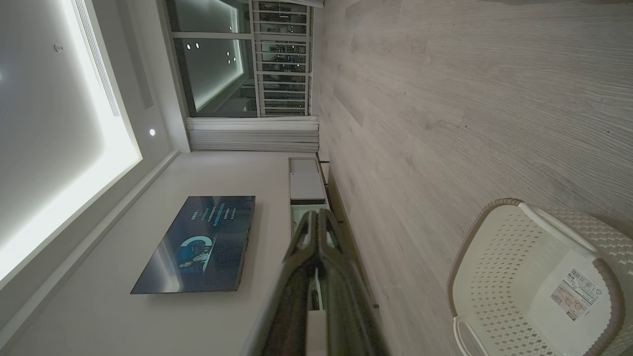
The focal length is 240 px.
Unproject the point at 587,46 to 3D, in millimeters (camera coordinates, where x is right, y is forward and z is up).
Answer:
(452, 383, 220)

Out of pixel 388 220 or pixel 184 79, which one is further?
pixel 184 79

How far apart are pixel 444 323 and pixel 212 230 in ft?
6.129

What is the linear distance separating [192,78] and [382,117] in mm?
4124

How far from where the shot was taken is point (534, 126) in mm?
492

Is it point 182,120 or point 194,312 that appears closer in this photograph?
point 194,312

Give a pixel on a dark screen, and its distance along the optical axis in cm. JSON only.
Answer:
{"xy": [198, 243], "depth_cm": 199.8}

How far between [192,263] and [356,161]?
1438 millimetres

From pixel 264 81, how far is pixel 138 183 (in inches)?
95.59

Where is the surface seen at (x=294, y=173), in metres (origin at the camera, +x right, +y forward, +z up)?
(-0.228, 2.629, 0.046)

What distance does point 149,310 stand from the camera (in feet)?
5.180

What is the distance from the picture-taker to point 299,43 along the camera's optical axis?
3.917m

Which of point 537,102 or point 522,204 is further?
point 537,102

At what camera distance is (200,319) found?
154.4 cm

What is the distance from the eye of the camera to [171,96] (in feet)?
12.235

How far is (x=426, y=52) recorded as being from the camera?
0.892 m

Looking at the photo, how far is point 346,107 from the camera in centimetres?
215.8

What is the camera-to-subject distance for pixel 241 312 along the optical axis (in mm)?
1597
